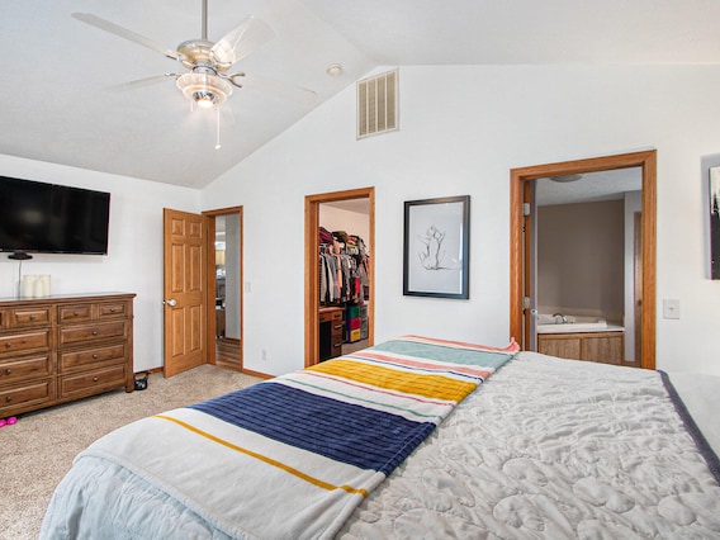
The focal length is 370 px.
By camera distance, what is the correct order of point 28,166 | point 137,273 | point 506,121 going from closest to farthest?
point 506,121, point 28,166, point 137,273

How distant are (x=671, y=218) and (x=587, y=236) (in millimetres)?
3388

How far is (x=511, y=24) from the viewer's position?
2119 mm

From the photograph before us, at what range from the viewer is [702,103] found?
219 centimetres

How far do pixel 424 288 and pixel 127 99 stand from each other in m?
2.78

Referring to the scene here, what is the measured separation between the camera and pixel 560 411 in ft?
4.02

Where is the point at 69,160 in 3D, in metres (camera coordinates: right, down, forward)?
(-2.77, -1.04, 3.41)

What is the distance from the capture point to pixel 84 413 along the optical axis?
304 centimetres

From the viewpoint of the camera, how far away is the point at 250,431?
1.00m

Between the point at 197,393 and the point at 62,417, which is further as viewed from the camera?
the point at 197,393

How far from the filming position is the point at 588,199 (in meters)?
5.20

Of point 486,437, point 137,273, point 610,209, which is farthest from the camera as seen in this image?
point 610,209

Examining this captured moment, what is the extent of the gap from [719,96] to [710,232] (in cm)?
76

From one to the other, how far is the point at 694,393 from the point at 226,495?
1.58 metres

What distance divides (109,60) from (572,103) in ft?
10.2

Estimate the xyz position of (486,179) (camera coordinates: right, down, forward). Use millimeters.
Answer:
(940, -680, 2827)

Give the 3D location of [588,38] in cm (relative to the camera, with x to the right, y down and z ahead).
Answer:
(124, -125, 207)

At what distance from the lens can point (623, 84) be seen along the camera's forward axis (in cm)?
237

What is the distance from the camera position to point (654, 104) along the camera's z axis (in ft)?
7.54

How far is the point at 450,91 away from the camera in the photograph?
2971 mm

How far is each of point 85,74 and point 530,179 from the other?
3.22 metres

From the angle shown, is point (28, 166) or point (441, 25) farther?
point (28, 166)
